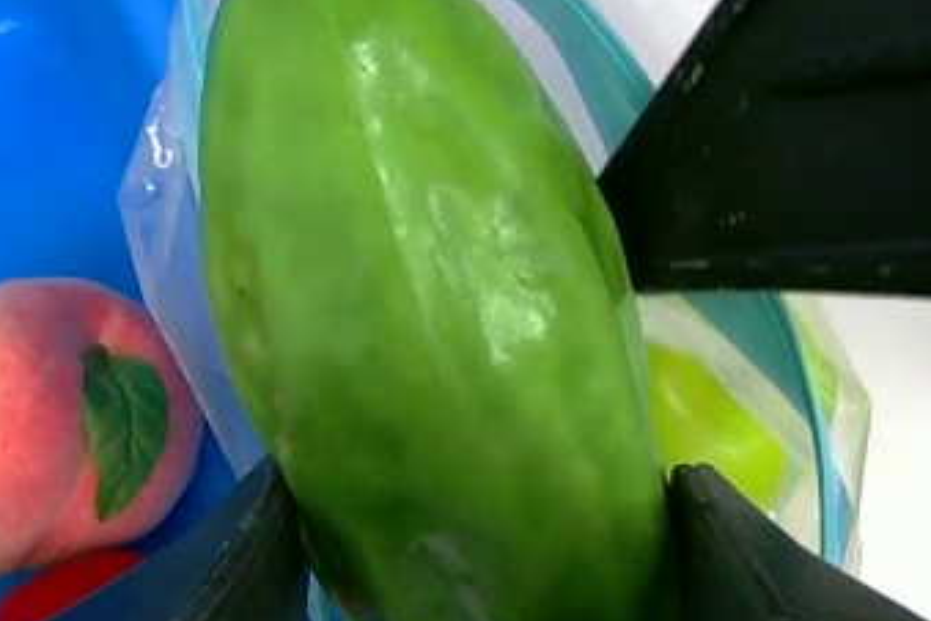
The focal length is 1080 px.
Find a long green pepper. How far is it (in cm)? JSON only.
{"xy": [435, 317], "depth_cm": 10.5}
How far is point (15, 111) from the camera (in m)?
0.340
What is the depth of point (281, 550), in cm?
12.1
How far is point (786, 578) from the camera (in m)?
0.102
